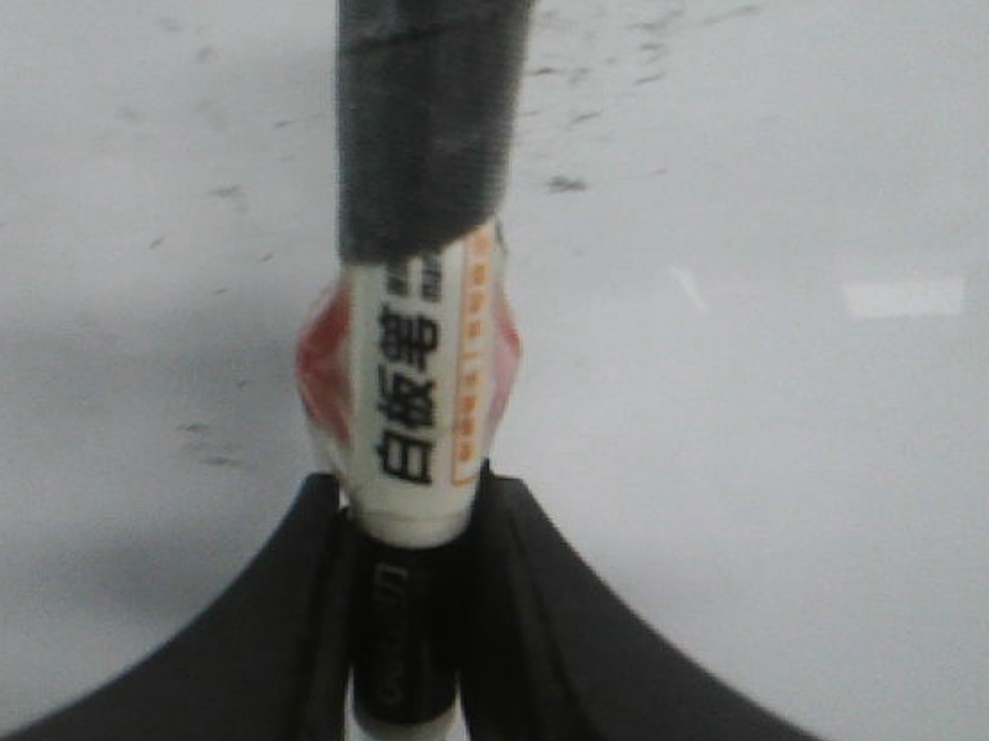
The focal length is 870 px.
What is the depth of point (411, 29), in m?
0.07
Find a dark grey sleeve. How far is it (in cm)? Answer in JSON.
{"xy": [431, 22], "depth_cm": 7.2}
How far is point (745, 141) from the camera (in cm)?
17.0
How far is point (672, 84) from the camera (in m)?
0.17
